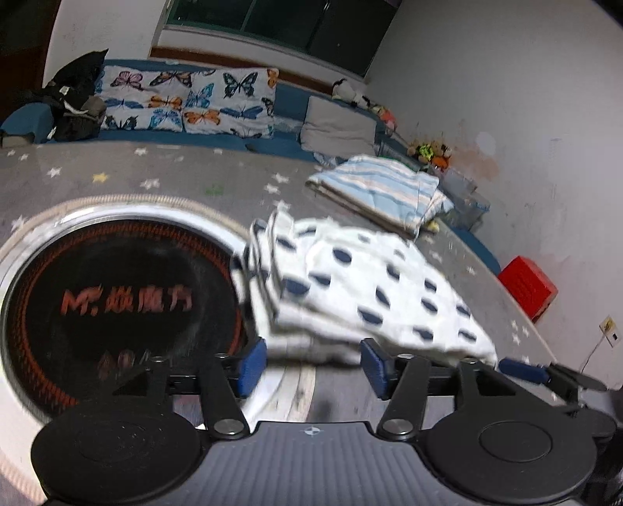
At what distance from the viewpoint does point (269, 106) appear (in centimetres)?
158.2

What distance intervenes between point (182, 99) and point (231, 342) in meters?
1.674

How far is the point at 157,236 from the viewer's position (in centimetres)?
25.2

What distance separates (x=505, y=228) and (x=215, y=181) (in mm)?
1721

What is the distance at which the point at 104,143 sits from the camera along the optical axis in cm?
34.3

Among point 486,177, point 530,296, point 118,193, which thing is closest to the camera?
point 118,193

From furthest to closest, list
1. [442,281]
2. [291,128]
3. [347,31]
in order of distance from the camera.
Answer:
[347,31]
[291,128]
[442,281]

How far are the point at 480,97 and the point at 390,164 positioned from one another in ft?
5.569

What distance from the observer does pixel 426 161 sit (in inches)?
71.05

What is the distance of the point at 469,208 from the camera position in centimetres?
153.3

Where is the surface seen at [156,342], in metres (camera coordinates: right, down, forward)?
(-0.111, 0.048, 0.178)

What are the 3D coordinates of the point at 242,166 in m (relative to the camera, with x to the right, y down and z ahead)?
(-0.115, -0.172, 0.433)

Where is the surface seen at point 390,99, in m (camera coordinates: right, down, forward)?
(0.689, -1.568, 2.208)

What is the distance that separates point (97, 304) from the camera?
0.573ft

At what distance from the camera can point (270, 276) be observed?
0.675 ft

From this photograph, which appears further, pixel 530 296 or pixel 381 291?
pixel 530 296

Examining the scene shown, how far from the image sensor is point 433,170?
165.4 cm

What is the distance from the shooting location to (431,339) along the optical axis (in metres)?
0.230

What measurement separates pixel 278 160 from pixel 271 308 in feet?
1.283

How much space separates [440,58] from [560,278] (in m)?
1.856

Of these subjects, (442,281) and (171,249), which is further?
(442,281)

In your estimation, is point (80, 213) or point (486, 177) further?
point (486, 177)

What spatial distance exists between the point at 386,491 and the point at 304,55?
2.785m
